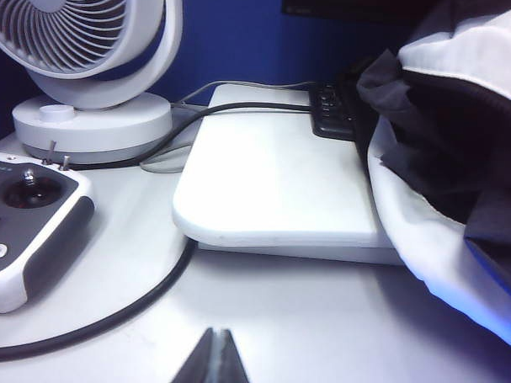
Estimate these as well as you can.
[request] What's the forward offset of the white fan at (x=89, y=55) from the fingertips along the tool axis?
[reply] About 15.5 inches.
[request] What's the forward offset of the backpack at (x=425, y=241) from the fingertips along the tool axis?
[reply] About 5.8 inches.
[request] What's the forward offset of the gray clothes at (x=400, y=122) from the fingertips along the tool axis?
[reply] About 9.1 inches.
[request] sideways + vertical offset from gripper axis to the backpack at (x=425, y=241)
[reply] The sideways and vertical offset from the gripper's axis to the backpack at (x=425, y=241) is 4.9 inches to the right and 3.3 inches down.
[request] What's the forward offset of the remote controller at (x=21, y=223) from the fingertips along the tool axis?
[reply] About 6.9 inches.
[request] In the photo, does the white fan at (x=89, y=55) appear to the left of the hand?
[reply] yes
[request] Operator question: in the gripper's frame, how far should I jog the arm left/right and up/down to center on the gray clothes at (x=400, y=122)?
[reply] The sideways and vertical offset from the gripper's axis to the gray clothes at (x=400, y=122) is 4.9 inches to the right and 1.1 inches down.
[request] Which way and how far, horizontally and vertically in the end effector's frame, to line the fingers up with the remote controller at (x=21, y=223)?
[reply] Shift 6.7 inches to the left and 3.6 inches down.
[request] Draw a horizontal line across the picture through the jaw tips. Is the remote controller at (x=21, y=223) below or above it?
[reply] In the picture, the remote controller at (x=21, y=223) is above the jaw tips.
